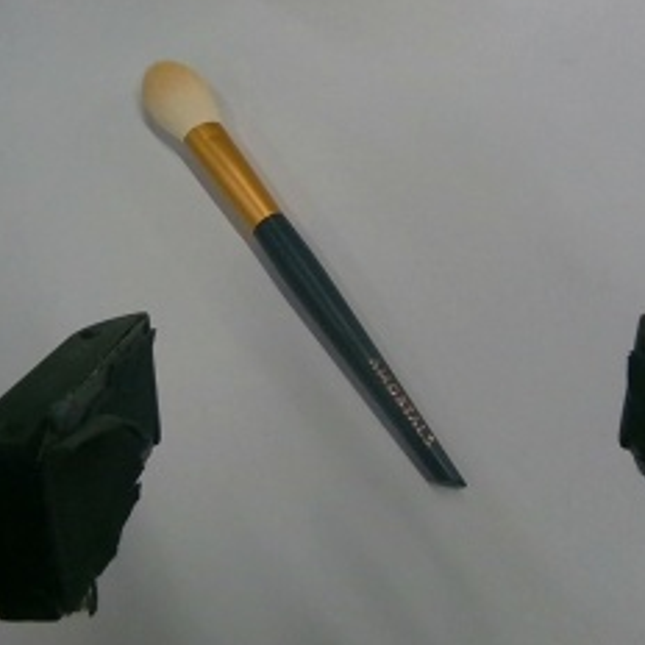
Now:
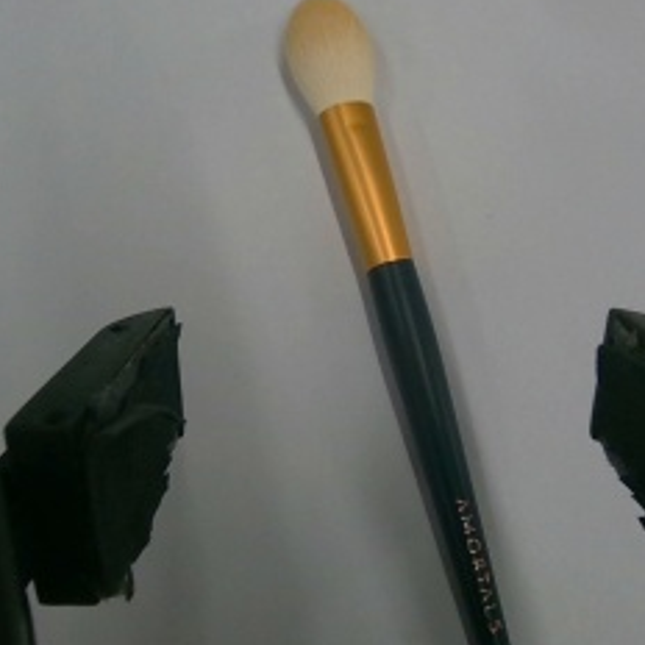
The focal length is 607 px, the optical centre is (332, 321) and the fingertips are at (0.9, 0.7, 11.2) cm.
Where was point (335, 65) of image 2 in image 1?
[185, 102]
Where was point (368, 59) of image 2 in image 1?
[209, 96]
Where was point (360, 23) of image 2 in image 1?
[196, 75]
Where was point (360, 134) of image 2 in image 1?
[218, 143]
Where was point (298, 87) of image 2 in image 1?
[162, 126]
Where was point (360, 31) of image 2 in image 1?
[197, 80]
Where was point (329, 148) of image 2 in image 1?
[199, 161]
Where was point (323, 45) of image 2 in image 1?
[173, 90]
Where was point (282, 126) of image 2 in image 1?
[159, 160]
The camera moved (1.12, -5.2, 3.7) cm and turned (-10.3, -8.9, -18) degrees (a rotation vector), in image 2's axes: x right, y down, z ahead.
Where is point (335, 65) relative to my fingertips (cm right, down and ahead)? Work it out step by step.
In image 1: (185, 102)
Lens distortion: small
Without the rotation = (185, 102) rotated by (10.3, 8.9, 18) degrees = (369, -48)
Parallax in y = -48 - 65 = -113 px
Pixels from centre = -48 - 321 = -369 px
Depth = (focal length * move down - pixels from centre * move ahead) / parallax = (607 * (-5.2) - (-369) * 3.7) / (-113) = (-3156.4 - (-1365.3)) / (-113) = -1791.1 / (-113) = 15.9 cm
Right of the camera = (x - centre x) * depth / focal length = (335 - 332) * 15.9 / 607 = 0.1 cm
Down from the camera = (y - centre y) * depth / focal length = (65 - 321) * 15.9 / 607 = -6.7 cm
Offset = (right, down, depth) - fingertips = (0.1, -6.7, 15.9) - (0.9, 0.7, 11.2) = (-0.8, -7.4, 4.7) cm
Between the fingers? no
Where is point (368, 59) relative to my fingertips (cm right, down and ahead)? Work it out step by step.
In image 1: (209, 96)
Lens distortion: small
Without the rotation = (209, 96) rotated by (10.3, 8.9, 18) degrees = (396, -49)
Parallax in y = -49 - 59 = -108 px
Pixels from centre = -49 - 321 = -370 px
Depth = (focal length * move down - pixels from centre * move ahead) / parallax = (607 * (-5.2) - (-370) * 3.7) / (-108) = (-3156.4 - (-1369)) / (-108) = -1787.4 / (-108) = 16.6 cm
Right of the camera = (x - centre x) * depth / focal length = (368 - 332) * 16.6 / 607 = 1.0 cm
Down from the camera = (y - centre y) * depth / focal length = (59 - 321) * 16.6 / 607 = -7.2 cm
Offset = (right, down, depth) - fingertips = (1.0, -7.2, 16.6) - (0.9, 0.7, 11.2) = (0.1, -7.9, 5.4) cm
Between the fingers? no
